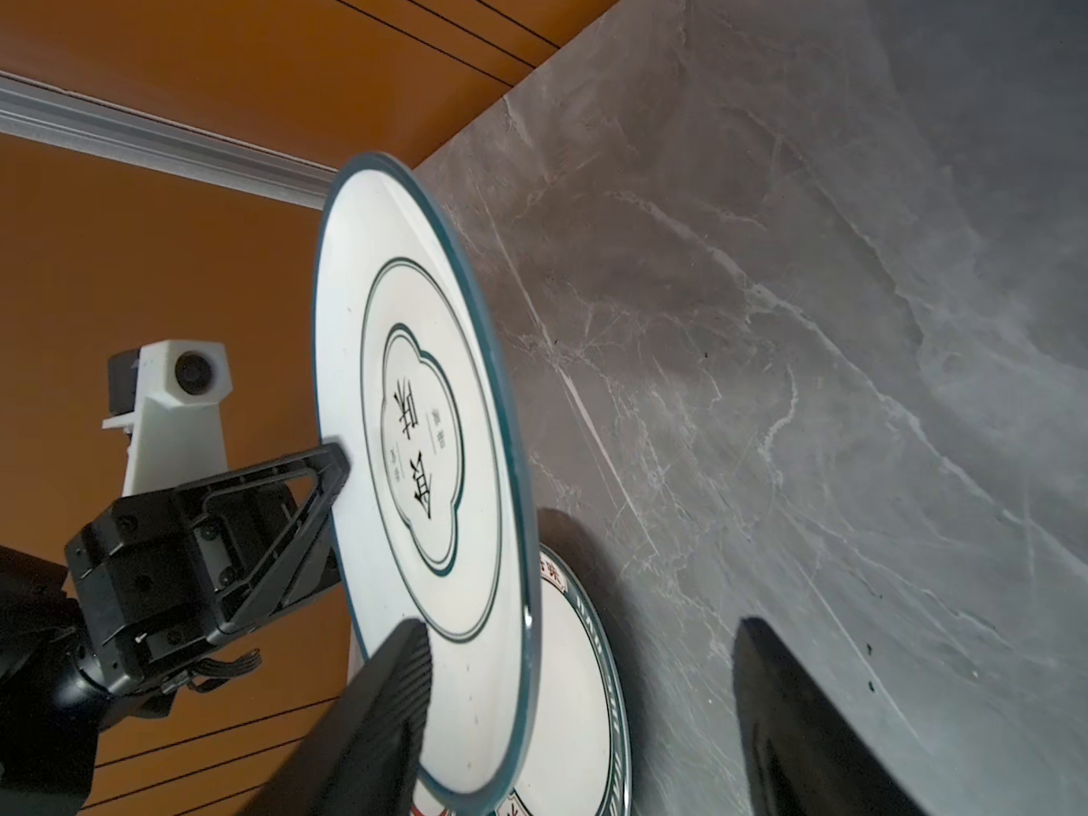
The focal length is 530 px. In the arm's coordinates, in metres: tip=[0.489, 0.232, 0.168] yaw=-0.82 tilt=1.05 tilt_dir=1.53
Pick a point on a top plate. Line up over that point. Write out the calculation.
Top plate: pixel (437, 543)
Going straight down, the gripper lands at: (919, 559)
Gap right in the picture: about -0.088 m
Gap up in the picture: about 0.007 m
Picture right, in the arm's axes = (cos(yaw), sin(yaw)) = (cos(-0.82), sin(-0.82)) = (0.682, -0.731)
Picture up, in the arm's axes = (-sin(yaw), cos(yaw)) = (0.731, 0.682)
Move = gap right * picture right + gap up * picture up = -0.088 * (0.682, -0.731) + 0.007 * (0.731, 0.682) = (-0.055, 0.069) m
New position = tip + move = (0.489, 0.232) + (-0.055, 0.069) = (0.434, 0.301) m
Distance to move = sqrt((-0.055)^2 + 0.069^2) = 0.088 m
Lined up already (within 0.02 m)? 0.088 >= 0.02, so no
